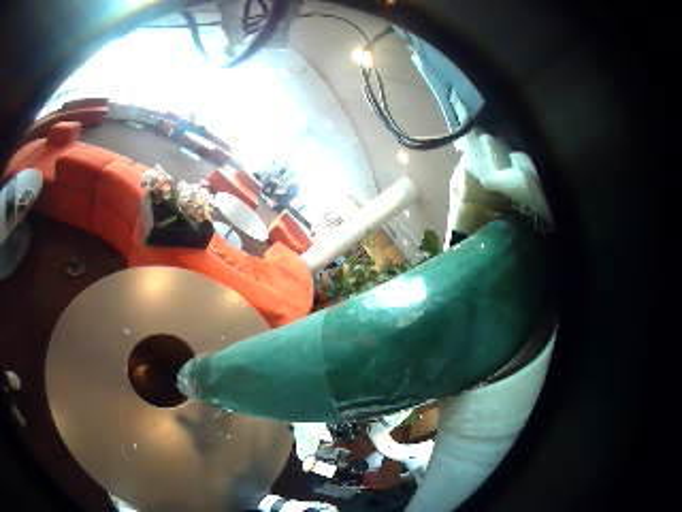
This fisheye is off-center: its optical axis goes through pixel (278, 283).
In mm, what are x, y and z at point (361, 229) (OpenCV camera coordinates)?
(1549, -1006, 2633)

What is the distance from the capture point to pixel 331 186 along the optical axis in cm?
412.8

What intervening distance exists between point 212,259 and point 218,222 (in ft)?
5.685

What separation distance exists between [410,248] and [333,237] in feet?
11.099

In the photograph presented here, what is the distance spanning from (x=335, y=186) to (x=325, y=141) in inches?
52.61

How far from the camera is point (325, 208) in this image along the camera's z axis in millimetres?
4584

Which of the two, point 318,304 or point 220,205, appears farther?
point 318,304

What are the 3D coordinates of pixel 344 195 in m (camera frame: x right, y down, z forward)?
(2.017, -2.668, 4.182)

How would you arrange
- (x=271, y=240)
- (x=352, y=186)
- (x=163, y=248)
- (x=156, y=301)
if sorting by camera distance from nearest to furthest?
(x=156, y=301) < (x=163, y=248) < (x=271, y=240) < (x=352, y=186)

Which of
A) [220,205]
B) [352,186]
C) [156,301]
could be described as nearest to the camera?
[156,301]

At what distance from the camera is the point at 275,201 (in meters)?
4.858

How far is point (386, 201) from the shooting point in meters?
2.288

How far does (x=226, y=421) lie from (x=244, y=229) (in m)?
1.813

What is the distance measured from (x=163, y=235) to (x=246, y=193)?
8.942ft

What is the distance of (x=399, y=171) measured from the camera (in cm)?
219.5

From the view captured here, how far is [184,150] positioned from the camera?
296.5 cm

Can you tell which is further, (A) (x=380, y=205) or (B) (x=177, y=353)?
(A) (x=380, y=205)

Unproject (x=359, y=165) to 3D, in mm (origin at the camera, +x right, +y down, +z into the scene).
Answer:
(2203, -3188, 3337)

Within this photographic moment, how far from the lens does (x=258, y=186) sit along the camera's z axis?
3234mm

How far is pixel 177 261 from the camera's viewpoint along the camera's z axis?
2.406ft

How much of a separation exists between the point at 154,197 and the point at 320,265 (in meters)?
2.911

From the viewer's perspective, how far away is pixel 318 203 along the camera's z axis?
461.5 cm

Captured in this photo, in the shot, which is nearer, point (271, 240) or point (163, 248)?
point (163, 248)
